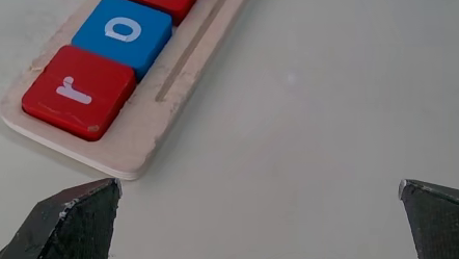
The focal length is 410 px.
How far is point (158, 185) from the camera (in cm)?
14.7
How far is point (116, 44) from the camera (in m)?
0.16
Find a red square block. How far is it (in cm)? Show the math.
Pixel: (82, 88)
Edge pixels: (41, 74), (120, 109)
Size in pixels = sqrt((120 - 41)**2 + (109 - 74)**2) = 86 px
True size ~ 3.3 cm
Distance from the camera = focal length * true size / size in pixels = 410 * 3.3 / 86 = 15.7 cm
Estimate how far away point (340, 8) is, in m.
0.20
